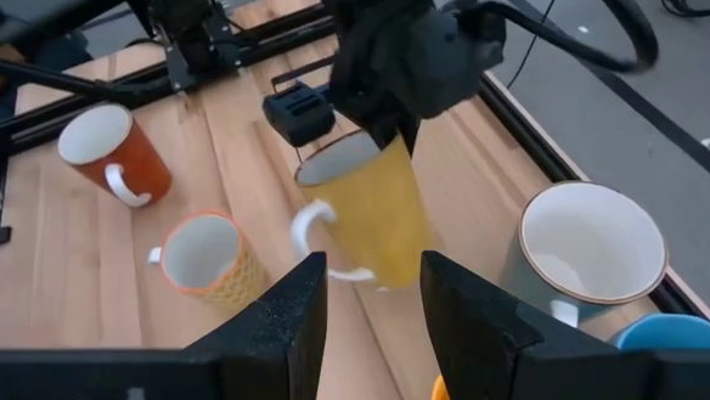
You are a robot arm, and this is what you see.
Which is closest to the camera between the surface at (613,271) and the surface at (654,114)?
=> The surface at (613,271)
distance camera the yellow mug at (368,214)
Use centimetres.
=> Around 29.2 cm
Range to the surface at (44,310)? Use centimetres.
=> Around 47.9 cm
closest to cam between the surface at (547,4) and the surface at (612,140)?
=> The surface at (612,140)
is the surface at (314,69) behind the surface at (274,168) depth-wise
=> Yes
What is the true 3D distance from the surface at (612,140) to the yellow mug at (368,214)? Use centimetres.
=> Around 159.9 cm
